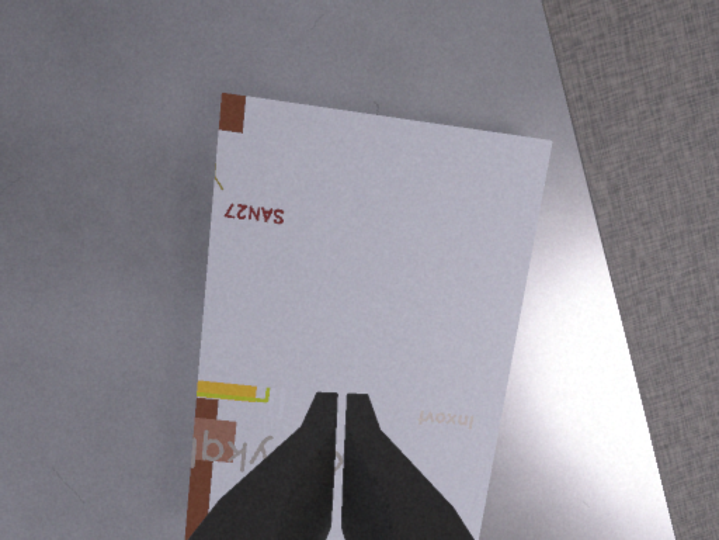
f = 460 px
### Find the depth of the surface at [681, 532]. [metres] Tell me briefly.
1.156 m.

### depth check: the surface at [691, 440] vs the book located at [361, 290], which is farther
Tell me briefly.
I think the surface at [691, 440].

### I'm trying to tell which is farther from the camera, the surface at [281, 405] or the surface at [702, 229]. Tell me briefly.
The surface at [702, 229], it's more distant.

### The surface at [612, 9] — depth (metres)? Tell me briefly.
That's 0.956 m.

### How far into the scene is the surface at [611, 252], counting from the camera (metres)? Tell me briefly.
The surface at [611, 252] sits about 1.036 m away.

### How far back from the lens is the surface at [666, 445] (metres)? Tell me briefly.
Maybe 1.116 m.

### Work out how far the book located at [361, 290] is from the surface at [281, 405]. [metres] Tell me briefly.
approx 0.063 m

